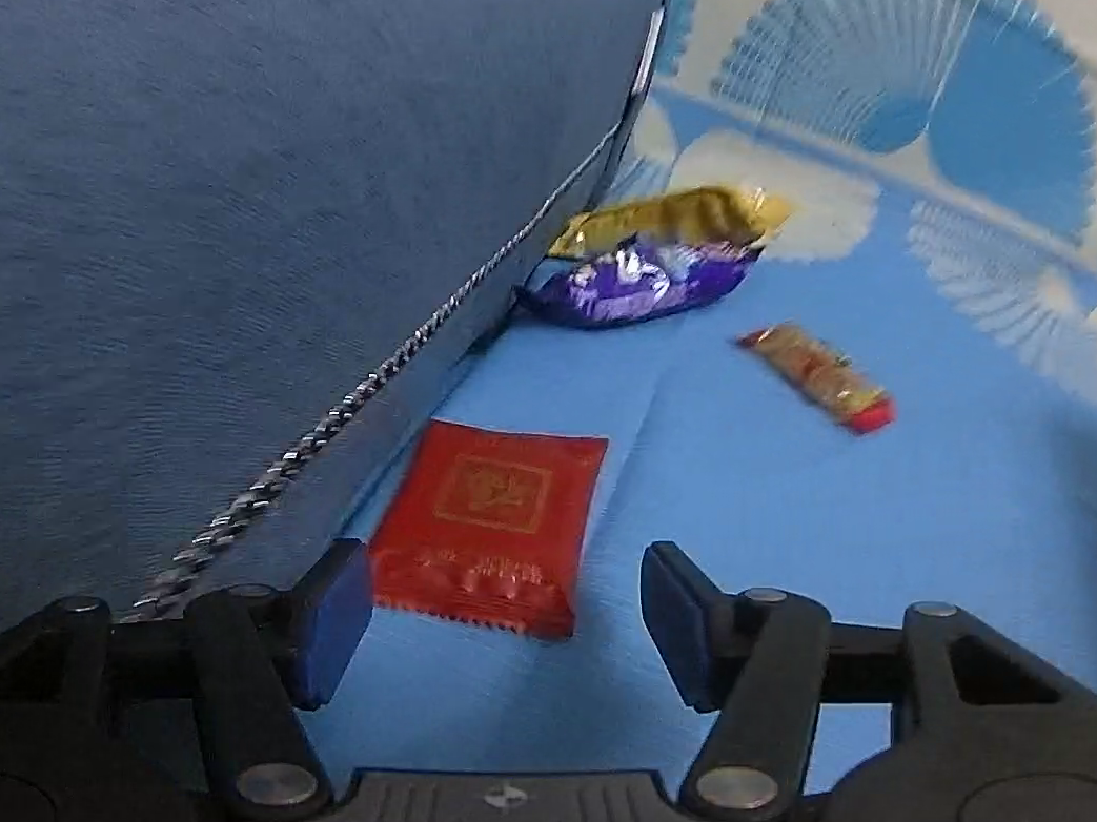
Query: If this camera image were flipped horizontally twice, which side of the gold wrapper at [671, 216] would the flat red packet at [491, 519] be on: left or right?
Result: Left
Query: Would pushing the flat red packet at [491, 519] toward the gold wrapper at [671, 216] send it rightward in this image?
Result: Yes
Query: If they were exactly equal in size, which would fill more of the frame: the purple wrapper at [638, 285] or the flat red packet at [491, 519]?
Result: The flat red packet
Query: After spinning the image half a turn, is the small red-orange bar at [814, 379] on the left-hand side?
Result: Yes
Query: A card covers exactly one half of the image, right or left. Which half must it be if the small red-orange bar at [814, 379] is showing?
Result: Left
